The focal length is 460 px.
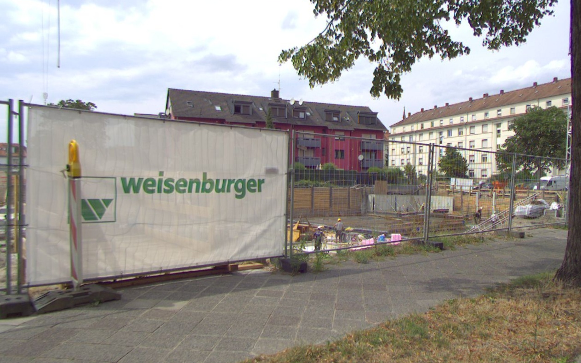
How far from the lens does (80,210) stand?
15.6 feet

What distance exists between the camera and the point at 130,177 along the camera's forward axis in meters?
5.31

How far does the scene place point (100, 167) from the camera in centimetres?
513

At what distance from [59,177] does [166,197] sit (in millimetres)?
1181

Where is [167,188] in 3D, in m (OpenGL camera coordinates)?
(-1.50, -0.08, -5.62)

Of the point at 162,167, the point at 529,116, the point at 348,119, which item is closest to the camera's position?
the point at 162,167

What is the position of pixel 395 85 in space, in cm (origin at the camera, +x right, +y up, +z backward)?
(133, 116, -569)

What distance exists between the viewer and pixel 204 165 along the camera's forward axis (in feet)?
19.2

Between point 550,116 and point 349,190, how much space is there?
2427 cm

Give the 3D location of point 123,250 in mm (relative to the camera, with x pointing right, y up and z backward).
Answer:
(-1902, -761, -5298)

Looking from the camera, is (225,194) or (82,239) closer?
(82,239)

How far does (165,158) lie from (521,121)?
58.5 metres

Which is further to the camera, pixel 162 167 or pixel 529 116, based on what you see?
pixel 529 116

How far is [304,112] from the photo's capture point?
69.6 metres

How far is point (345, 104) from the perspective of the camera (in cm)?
7698

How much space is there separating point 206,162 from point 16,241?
223 cm

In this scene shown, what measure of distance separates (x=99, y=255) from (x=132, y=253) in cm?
37

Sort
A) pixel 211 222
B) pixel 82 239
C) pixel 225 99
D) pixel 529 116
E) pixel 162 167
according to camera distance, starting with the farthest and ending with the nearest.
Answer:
pixel 225 99 → pixel 529 116 → pixel 211 222 → pixel 162 167 → pixel 82 239

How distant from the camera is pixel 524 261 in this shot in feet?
23.7

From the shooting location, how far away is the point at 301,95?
241ft

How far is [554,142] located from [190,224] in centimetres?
5512

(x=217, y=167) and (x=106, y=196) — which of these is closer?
(x=106, y=196)

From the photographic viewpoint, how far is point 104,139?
5.12m
